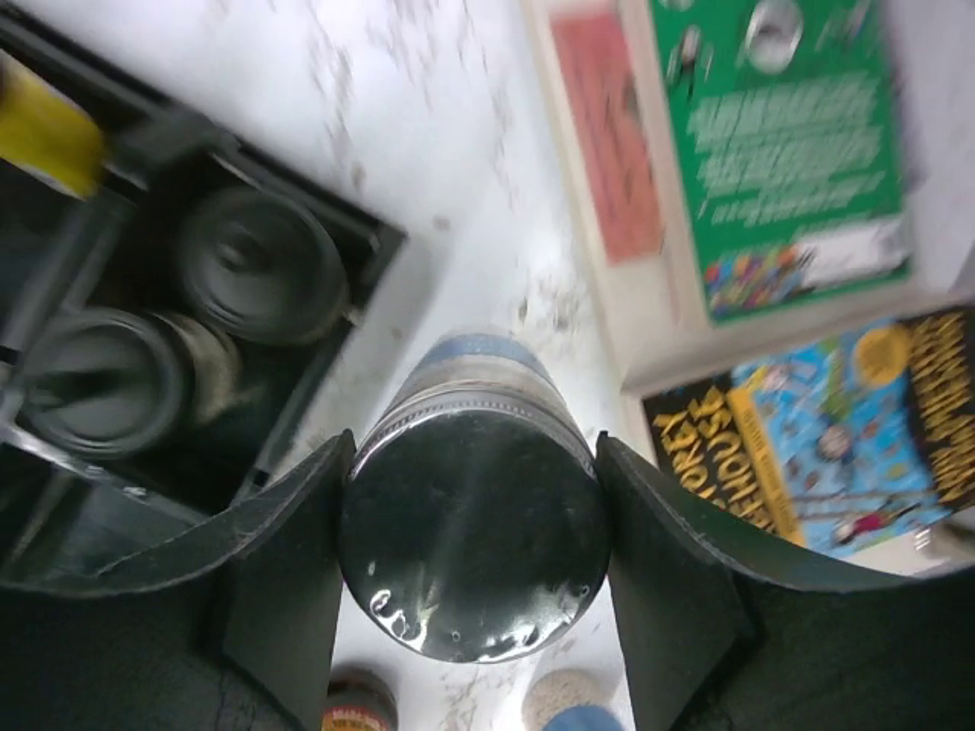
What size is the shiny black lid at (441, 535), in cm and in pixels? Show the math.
Real span ≈ 5.2 cm
Opposite edges: (342, 535), (608, 535)
Span in pixels = 608 − 342 = 266 px
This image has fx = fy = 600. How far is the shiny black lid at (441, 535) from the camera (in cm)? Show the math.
Distance = focal length × real span / span in pixels = 600 × 5.2 / 266 = 11.7 cm
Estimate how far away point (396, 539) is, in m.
0.117
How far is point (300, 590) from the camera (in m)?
0.102
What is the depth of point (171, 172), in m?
0.278
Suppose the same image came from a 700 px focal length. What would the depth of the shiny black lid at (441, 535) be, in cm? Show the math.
Distance = focal length × real span / span in pixels = 700 × 5.2 / 266 = 13.7 cm
